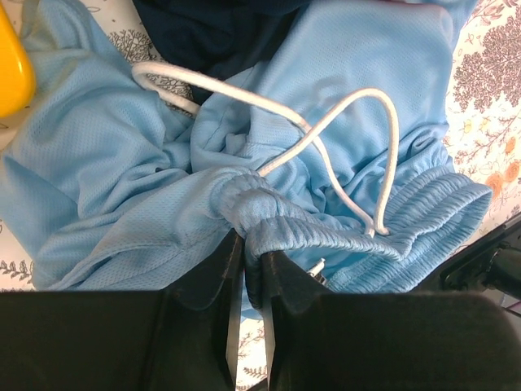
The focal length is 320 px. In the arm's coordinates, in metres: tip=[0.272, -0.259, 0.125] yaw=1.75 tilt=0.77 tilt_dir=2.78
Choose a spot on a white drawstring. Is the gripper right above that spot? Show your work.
White drawstring: at (145, 68)
Spot straight below the gripper: (224, 217)
Gap right in the picture ≈ -0.036 m
Gap up in the picture ≈ 0.078 m
Picture right, in the arm's axes = (cos(yaw), sin(yaw)) = (cos(1.75), sin(1.75)) = (-0.178, 0.984)
Picture up, in the arm's axes = (-sin(yaw), cos(yaw)) = (-0.984, -0.178)
Move = gap right * picture right + gap up * picture up = -0.036 * (-0.178, 0.984) + 0.078 * (-0.984, -0.178) = (-0.070, -0.049) m
Goal = tip + move = (0.272, -0.259) + (-0.070, -0.049) = (0.202, -0.308) m
Distance to move = sqrt((-0.070)^2 + (-0.049)^2) = 0.085 m
Lined up (within 0.02 m)? 0.085 >= 0.02, so no
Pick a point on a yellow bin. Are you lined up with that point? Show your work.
Yellow bin: at (17, 72)
Spot straight below the gripper: (224, 217)
Gap right in the picture ≈ -0.088 m
Gap up in the picture ≈ 0.072 m
Picture right, in the arm's axes = (cos(yaw), sin(yaw)) = (cos(1.75), sin(1.75)) = (-0.178, 0.984)
Picture up, in the arm's axes = (-sin(yaw), cos(yaw)) = (-0.984, -0.178)
Move = gap right * picture right + gap up * picture up = -0.088 * (-0.178, 0.984) + 0.072 * (-0.984, -0.178) = (-0.055, -0.099) m
Goal = tip + move = (0.272, -0.259) + (-0.055, -0.099) = (0.217, -0.358) m
Distance to move = sqrt((-0.055)^2 + (-0.099)^2) = 0.113 m
Lined up (within 0.02 m)? 0.113 >= 0.02, so no
